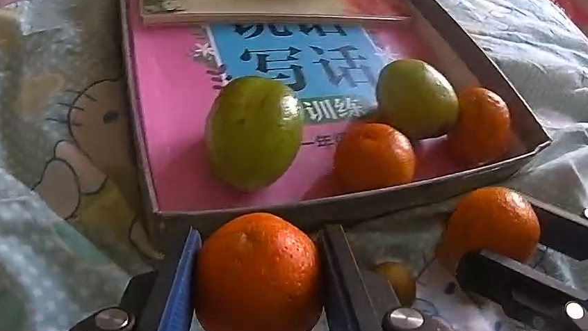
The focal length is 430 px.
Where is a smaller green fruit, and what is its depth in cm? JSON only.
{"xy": [418, 97], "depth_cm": 21.4}
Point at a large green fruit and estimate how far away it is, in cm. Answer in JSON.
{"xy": [254, 130], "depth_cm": 17.4}
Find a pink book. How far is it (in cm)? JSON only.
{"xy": [174, 99], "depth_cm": 22.3}
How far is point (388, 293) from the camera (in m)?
0.089
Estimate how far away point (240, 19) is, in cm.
27.6
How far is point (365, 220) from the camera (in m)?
0.190
